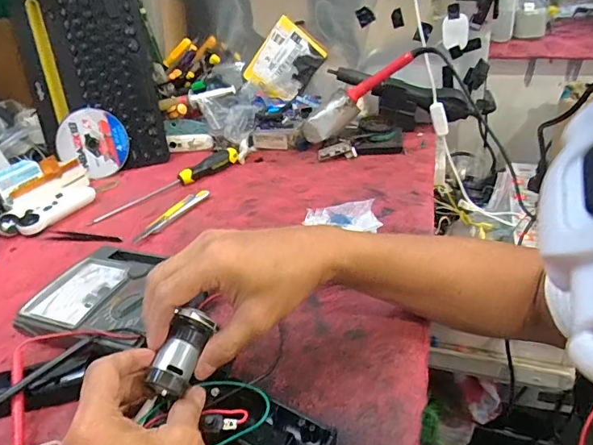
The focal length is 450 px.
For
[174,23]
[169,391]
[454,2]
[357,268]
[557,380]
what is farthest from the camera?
[174,23]

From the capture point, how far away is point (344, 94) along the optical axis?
2.328ft

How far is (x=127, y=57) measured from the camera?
0.735 meters

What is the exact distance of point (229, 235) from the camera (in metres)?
0.313

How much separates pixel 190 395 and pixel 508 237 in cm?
54.0

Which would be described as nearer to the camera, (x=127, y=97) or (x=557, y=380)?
(x=557, y=380)

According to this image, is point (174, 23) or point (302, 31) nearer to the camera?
point (302, 31)

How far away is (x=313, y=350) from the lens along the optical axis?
39.2 centimetres

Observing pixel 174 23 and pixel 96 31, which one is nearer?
pixel 96 31

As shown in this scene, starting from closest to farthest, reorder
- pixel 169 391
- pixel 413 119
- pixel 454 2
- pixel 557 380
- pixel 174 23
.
pixel 169 391, pixel 557 380, pixel 454 2, pixel 413 119, pixel 174 23

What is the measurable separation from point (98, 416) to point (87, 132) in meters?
0.617

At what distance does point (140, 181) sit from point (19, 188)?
16.7 cm

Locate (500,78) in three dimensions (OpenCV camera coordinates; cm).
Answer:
(38.7, -27.3, 84.6)

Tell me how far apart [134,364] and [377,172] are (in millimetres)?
471

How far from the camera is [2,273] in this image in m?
0.561

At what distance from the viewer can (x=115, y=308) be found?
1.391 feet

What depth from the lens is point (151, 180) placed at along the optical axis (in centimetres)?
74.1

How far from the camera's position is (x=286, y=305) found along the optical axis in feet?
1.023

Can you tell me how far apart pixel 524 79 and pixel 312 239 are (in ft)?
2.416

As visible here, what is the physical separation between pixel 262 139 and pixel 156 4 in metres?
0.362

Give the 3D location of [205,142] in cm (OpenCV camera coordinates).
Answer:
(-16.2, -14.3, 80.9)

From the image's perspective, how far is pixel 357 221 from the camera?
0.472 meters

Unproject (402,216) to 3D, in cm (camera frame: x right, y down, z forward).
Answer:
(12.9, -0.8, 55.0)
